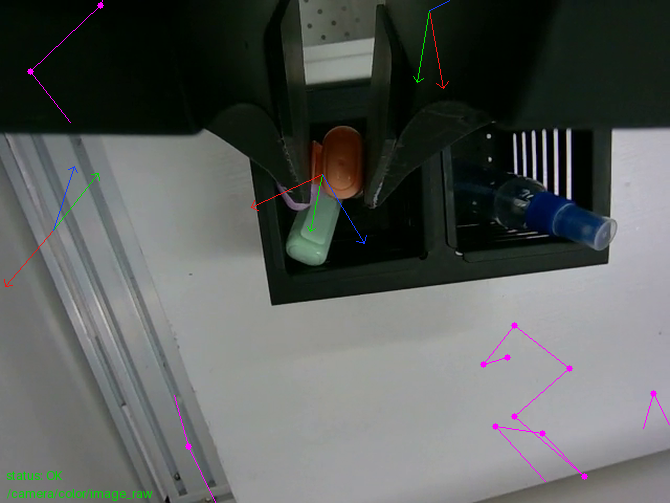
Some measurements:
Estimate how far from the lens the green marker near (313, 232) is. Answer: The green marker near (313, 232) appears at a camera distance of 21.8 centimeters.
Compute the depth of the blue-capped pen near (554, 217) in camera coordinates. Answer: The blue-capped pen near (554, 217) appears at a camera distance of 21.9 centimeters.
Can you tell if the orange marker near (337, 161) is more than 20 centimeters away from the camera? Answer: nope
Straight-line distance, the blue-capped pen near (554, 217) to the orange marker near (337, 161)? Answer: The Euclidean distance from the blue-capped pen near (554, 217) to the orange marker near (337, 161) measures 14.4 centimeters.
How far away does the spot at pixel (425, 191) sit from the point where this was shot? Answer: The distance from the camera to the spot at pixel (425, 191) is 21.2 centimeters.
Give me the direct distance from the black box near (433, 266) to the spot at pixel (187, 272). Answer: The Euclidean distance from the black box near (433, 266) to the spot at pixel (187, 272) measures 21.6 centimeters.
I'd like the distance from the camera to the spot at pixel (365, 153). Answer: The estimated depth of the spot at pixel (365, 153) from the camera is 13.2 centimeters.
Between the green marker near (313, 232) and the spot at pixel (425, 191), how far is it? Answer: Between the spot at pixel (425, 191) and the green marker near (313, 232), the distance is 6.2 centimeters.
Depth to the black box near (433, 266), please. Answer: The depth of the black box near (433, 266) is 21.9 centimeters.
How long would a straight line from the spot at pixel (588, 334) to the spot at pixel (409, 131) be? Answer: The distance separating the spot at pixel (588, 334) and the spot at pixel (409, 131) is roughly 37.3 centimeters.
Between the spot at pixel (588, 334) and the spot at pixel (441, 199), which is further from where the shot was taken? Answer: Of the spot at pixel (441, 199) and the spot at pixel (588, 334), the one with the larger depth is the spot at pixel (588, 334).
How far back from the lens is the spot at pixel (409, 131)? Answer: From the lens, the spot at pixel (409, 131) is about 8.1 centimeters away.
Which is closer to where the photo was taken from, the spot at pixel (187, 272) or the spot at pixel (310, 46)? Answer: Between the spot at pixel (187, 272) and the spot at pixel (310, 46), the one that comes first in depth is the spot at pixel (310, 46).
